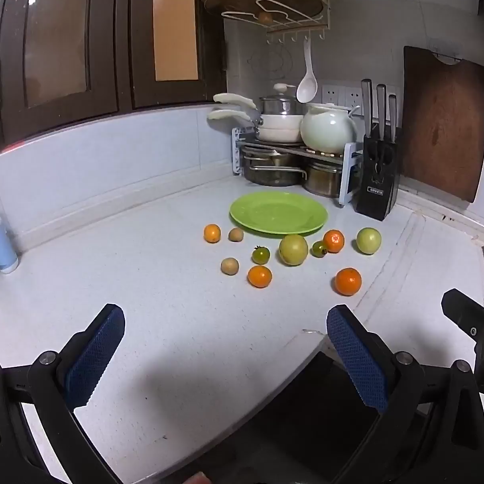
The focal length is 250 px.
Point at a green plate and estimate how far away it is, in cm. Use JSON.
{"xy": [278, 213], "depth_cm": 55.7}
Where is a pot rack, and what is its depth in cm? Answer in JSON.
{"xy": [349, 173], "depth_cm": 53.1}
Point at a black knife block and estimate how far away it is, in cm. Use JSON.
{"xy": [378, 181], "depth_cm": 49.7}
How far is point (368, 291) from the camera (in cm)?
32.6
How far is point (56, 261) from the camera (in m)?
0.422
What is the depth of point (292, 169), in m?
0.670
